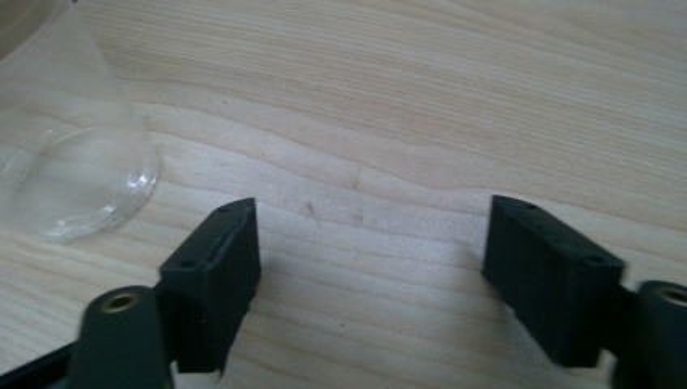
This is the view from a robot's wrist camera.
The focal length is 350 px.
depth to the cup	0.123m
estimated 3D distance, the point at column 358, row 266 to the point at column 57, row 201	0.101m
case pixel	can't see any case
